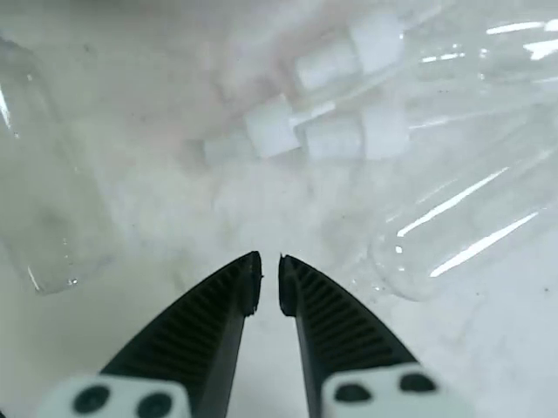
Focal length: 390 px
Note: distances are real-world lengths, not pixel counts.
Q1. From pixel (485, 163), how far is pixel (88, 140)? Use a full sentence.
A1. The vector from pixel (485, 163) to pixel (88, 140) has a length of 7 in.

Q2. What's the z-distance of pixel (485, 163) from the camera? Tell me briefly.
A2. The distance between the lens and pixel (485, 163) is 7 in.

Q3. Pixel (242, 310) to pixel (98, 243), how far? Tell me briefly.
A3. The distance from pixel (242, 310) to pixel (98, 243) is 4 in.

Q4. Is pixel (98, 243) nearer the camera than pixel (531, 107), or is it the reverse? Use a full sentence.
A4. In this photo, of pixel (98, 243) and pixel (531, 107), the one closer to the camera is pixel (531, 107).

Q5. Depth reading at pixel (144, 237)? Tell me briefly.
A5. Pixel (144, 237) appears at a camera distance of 8 in.

Q6. distance camera pixel (242, 310)
Tell me briefly.
A6. Along the camera's viewing axis, pixel (242, 310) is 5 in out.

Q7. How much distance lies between pixel (513, 338) and pixel (144, 237), point to point? Tell me briefly.
A7. distance from pixel (513, 338) to pixel (144, 237) is roughly 8 in

Q8. Of pixel (88, 140) and pixel (513, 338), is the latter farther from the camera? True or false?
A8. True

